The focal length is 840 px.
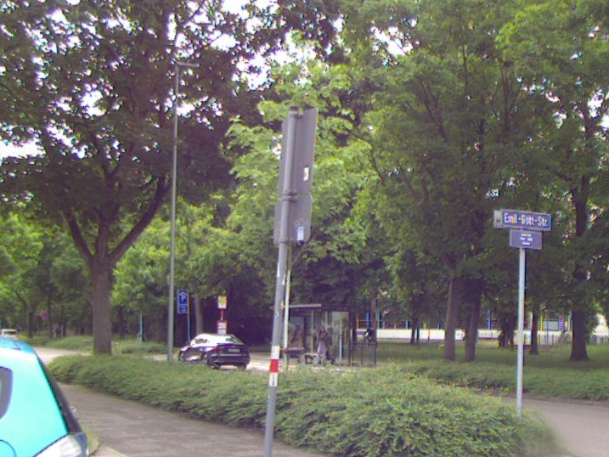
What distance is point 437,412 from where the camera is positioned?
963 cm

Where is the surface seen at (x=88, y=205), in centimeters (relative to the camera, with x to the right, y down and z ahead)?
(-635, -61, 2511)

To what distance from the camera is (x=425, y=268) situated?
33.2 meters

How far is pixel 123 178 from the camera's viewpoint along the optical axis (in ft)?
70.8

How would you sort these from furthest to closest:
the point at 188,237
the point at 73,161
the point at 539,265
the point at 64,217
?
1. the point at 188,237
2. the point at 539,265
3. the point at 64,217
4. the point at 73,161

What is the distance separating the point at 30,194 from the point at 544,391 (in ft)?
56.5

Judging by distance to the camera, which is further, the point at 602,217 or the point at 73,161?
the point at 602,217

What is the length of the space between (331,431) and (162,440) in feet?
6.88

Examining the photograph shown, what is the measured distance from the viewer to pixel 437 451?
9200 millimetres

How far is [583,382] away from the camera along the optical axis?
64.1 feet

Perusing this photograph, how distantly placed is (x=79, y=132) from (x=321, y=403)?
15.9m

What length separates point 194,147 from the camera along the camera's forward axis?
23930mm

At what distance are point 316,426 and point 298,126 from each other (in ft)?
16.6

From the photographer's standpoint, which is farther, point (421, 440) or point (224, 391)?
point (224, 391)

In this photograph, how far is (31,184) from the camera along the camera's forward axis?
26289 mm

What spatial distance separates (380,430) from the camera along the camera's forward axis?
30.7 feet

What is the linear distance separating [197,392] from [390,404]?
4938 millimetres

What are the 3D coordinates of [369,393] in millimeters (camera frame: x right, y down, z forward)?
(792, 1926, 9983)

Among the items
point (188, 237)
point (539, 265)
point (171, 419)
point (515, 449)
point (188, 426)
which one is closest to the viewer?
point (515, 449)

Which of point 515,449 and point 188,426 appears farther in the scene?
point 188,426

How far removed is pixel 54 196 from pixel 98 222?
5.53 ft

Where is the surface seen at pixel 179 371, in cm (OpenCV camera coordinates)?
(-242, 268, 1612)

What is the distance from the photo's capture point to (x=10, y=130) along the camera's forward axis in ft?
74.5
